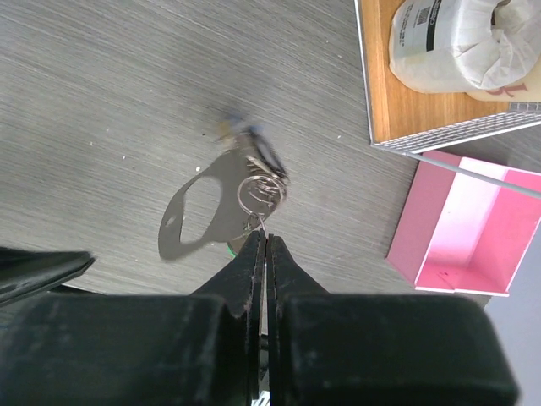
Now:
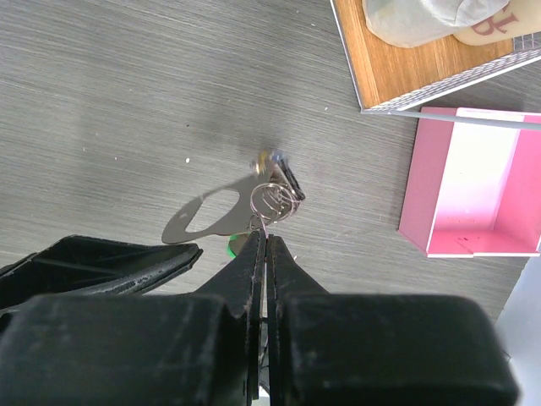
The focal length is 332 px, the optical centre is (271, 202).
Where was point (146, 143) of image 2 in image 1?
[158, 146]
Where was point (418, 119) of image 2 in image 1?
[419, 158]
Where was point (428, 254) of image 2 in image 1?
[415, 284]
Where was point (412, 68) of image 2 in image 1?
[422, 112]
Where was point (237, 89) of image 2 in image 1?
[258, 106]
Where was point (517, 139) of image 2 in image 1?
[499, 191]
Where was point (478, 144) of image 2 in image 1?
[466, 187]
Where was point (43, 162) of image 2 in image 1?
[44, 151]
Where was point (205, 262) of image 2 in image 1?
[200, 272]
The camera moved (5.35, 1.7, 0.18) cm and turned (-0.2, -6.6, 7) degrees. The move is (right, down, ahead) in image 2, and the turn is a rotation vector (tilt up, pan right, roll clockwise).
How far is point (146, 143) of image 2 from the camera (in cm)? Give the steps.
Same point in image 1: (158, 146)
Lens distortion: small
Without the rotation = (158, 146) rotated by (0.2, 6.6, -7) degrees = (193, 158)
Disparity in x = 193 - 146 = 47 px
Pixels from centre = 193 - 271 = -78 px
Depth = (focal length × move right - pixels from centre × move ahead) / disparity = (332 × 5.35 - (-78) × 0.18) / 47 = (1776.2 - (-14.04)) / 47 = 1790.24 / 47 = 38.1 cm
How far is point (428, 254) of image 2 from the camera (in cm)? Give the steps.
Same point in image 1: (415, 284)
Lens distortion: small
Without the rotation = (415, 284) rotated by (0.2, 6.6, -7) degrees = (473, 266)
Disparity in x = 473 - 428 = 45 px
Pixels from centre = 473 - 271 = 202 px
Depth = (focal length × move right - pixels from centre × move ahead) / disparity = (332 × 5.35 - 202 × 0.18) / 45 = (1776.2 - 36.36) / 45 = 1739.84 / 45 = 38.7 cm
